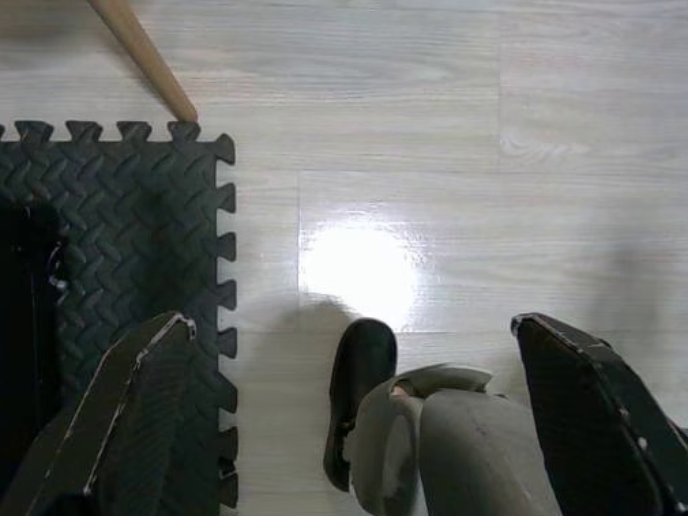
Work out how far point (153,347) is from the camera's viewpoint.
roughly 0.086m
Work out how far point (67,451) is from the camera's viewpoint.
roughly 0.068m
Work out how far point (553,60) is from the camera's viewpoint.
roughly 0.653m
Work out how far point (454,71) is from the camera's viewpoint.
roughly 0.646m
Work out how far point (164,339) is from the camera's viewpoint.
roughly 0.090m
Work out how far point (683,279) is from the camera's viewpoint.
roughly 0.671m
